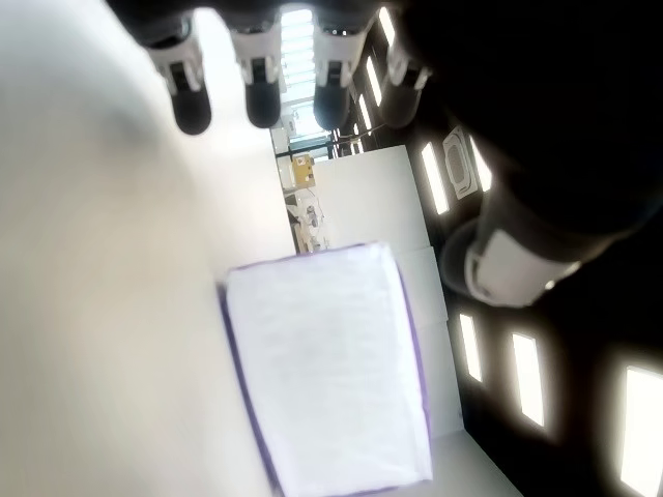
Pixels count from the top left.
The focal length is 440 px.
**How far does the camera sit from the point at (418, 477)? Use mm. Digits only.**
166

